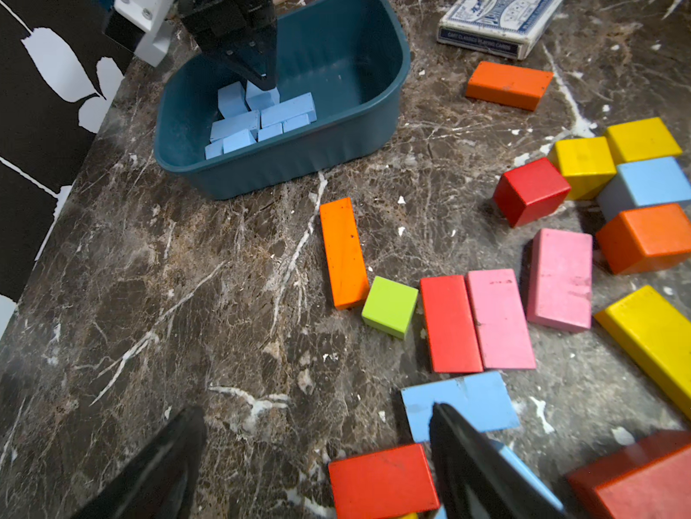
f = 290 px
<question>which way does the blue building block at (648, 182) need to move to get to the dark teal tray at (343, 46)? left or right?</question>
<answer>left</answer>
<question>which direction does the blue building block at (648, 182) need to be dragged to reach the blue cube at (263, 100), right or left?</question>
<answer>left</answer>
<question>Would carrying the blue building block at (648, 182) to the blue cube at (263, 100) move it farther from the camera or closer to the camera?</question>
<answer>farther</answer>
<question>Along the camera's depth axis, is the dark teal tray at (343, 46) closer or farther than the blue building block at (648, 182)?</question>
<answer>farther</answer>
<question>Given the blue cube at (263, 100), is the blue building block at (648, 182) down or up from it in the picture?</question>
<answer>down</answer>
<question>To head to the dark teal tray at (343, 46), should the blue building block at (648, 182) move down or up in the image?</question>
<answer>up</answer>
